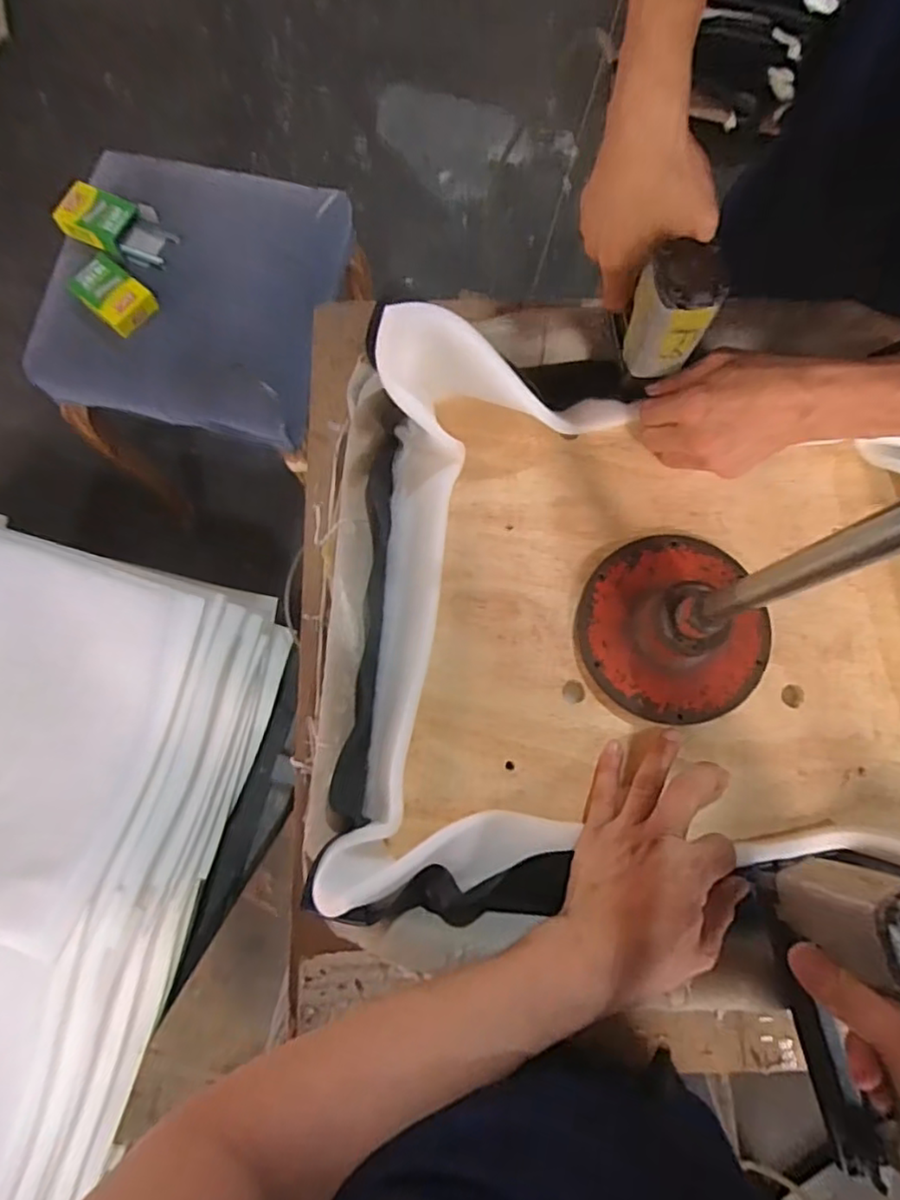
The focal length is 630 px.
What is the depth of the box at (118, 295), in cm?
94.9
